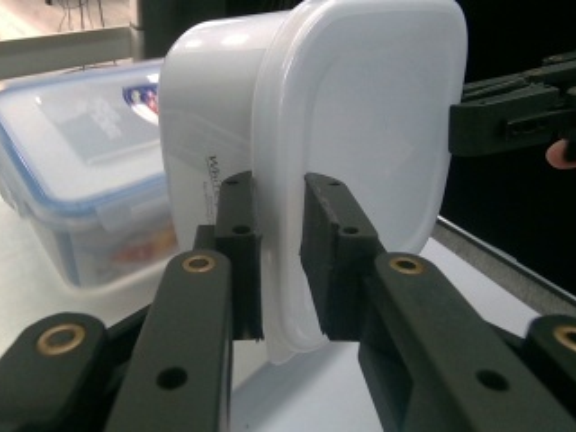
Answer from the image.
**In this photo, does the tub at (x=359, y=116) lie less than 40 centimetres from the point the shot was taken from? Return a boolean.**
true

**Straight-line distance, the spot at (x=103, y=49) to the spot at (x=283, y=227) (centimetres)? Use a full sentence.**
The segment joining the spot at (x=103, y=49) and the spot at (x=283, y=227) has a length of 189.5 centimetres.

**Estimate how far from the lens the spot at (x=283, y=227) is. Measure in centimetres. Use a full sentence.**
The distance between the lens and the spot at (x=283, y=227) is 12.4 centimetres.

